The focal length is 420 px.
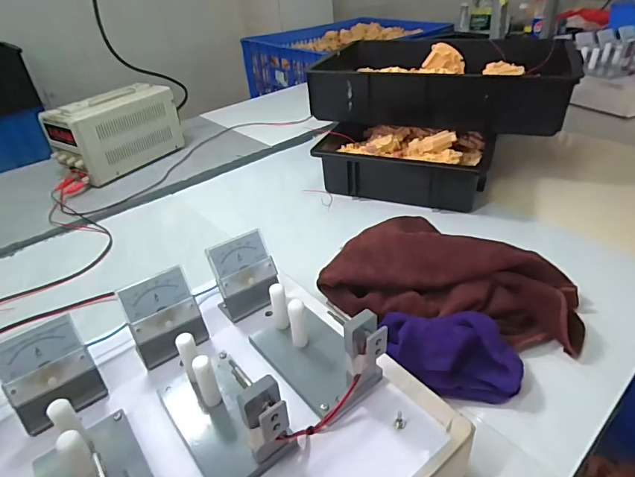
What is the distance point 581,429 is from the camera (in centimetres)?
39.9

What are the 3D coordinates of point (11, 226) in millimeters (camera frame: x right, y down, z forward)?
(-589, -22, 805)

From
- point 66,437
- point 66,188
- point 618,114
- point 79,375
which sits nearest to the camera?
point 66,437

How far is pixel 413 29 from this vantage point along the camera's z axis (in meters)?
1.96

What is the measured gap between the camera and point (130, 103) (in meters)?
0.90

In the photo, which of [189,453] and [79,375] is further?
[79,375]

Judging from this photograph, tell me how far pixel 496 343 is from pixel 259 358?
24.6 cm

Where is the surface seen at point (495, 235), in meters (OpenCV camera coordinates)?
(0.269, -0.004, 0.634)

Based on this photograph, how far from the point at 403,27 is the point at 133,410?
2071 mm

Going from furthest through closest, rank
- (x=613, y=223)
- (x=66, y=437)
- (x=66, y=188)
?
1. (x=66, y=188)
2. (x=613, y=223)
3. (x=66, y=437)

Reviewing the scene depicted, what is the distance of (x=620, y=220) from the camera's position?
680 mm

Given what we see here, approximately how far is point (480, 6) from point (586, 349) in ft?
4.95

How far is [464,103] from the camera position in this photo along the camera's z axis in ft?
2.36

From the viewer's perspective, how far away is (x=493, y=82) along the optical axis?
0.69 meters

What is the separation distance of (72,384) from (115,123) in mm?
672

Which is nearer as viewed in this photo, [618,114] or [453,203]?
[453,203]

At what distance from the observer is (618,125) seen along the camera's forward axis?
1026 millimetres

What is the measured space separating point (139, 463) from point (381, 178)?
559mm

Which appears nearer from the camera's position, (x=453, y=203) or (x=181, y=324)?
(x=181, y=324)

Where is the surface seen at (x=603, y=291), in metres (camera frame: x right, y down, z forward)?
(0.371, 0.069, 0.543)

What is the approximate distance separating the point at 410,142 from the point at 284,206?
0.28 meters

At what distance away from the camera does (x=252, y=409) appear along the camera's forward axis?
27.5 cm

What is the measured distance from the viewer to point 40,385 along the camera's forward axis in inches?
13.50
